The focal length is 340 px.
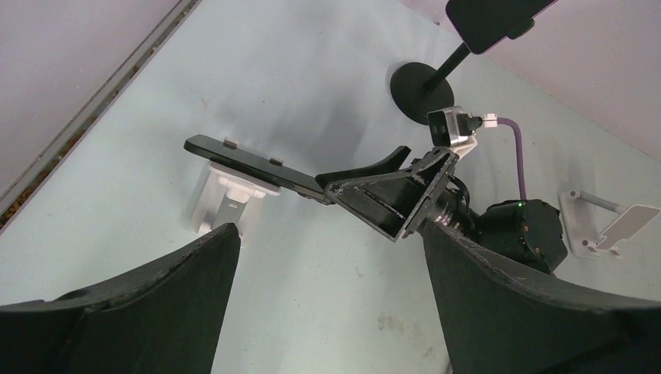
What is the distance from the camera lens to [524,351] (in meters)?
0.07

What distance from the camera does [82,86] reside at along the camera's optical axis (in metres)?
0.38

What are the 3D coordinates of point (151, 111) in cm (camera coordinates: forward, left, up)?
(39.6, 21.6, 9.1)

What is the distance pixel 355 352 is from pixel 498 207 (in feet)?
0.73

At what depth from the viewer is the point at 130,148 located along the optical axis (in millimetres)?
373

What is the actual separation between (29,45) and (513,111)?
27.18 inches

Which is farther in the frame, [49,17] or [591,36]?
[591,36]

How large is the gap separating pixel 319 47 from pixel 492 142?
1.081ft

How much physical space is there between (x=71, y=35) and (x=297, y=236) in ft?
1.04

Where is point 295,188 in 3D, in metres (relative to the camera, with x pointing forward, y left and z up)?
(0.311, 0.035, -0.001)

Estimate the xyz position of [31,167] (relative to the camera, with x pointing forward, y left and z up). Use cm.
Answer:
(34.5, 31.4, 2.1)

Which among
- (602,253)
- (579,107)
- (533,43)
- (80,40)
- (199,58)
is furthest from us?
(579,107)

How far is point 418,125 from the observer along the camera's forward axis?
0.53 meters

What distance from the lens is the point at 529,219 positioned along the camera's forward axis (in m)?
0.30

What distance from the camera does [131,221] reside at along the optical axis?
1.138 feet

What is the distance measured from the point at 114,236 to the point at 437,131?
0.36 meters

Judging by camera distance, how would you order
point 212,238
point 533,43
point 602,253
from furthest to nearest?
point 533,43 > point 602,253 > point 212,238

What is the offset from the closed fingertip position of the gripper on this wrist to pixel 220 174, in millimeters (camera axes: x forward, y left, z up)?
(140, 94, 29)

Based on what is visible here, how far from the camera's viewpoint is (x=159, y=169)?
1.231 feet

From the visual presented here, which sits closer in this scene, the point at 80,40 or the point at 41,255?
the point at 41,255

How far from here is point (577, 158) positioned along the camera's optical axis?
0.64m

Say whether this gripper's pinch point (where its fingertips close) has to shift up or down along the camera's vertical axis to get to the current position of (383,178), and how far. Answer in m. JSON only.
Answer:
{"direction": "up", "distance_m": 0.026}

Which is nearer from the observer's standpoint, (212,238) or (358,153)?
(212,238)

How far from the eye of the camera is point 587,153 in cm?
65.4

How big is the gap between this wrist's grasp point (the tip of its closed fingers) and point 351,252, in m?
0.28

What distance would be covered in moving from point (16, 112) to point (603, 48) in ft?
2.77

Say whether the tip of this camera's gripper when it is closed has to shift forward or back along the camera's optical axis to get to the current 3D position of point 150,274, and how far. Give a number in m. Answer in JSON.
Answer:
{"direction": "back", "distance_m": 0.061}
